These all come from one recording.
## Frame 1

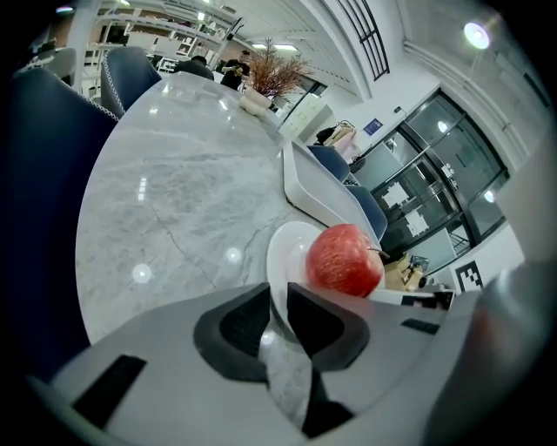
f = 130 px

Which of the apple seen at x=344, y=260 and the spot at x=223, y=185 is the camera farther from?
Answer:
the spot at x=223, y=185
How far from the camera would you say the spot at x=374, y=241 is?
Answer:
0.38m
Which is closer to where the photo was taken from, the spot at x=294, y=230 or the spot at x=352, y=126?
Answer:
the spot at x=294, y=230
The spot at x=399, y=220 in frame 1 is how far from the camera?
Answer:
2.55m
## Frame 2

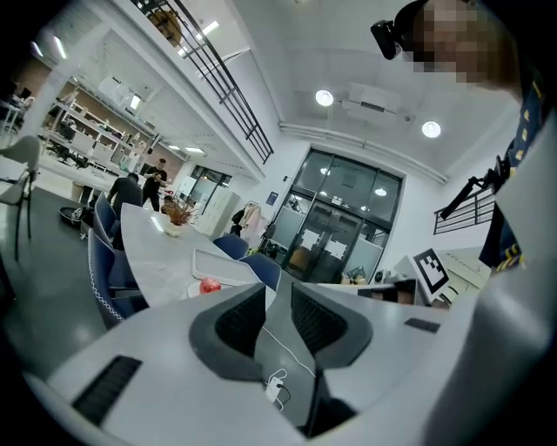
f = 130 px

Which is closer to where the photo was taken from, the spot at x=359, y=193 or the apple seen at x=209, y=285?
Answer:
the apple seen at x=209, y=285
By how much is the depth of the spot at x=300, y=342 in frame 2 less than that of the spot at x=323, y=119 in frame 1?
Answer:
1.86m
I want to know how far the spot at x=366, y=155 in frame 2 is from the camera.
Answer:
3.61m
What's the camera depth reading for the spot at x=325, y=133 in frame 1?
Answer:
2.78m
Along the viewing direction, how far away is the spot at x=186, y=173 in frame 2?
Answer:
5.69m
